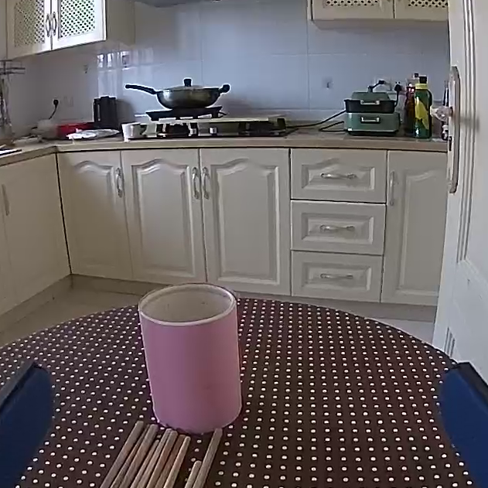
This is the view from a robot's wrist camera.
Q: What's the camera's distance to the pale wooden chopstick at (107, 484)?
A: Approximately 0.302 meters.
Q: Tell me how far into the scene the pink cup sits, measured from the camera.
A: It's about 0.344 meters away.
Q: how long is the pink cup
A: around 0.125 meters
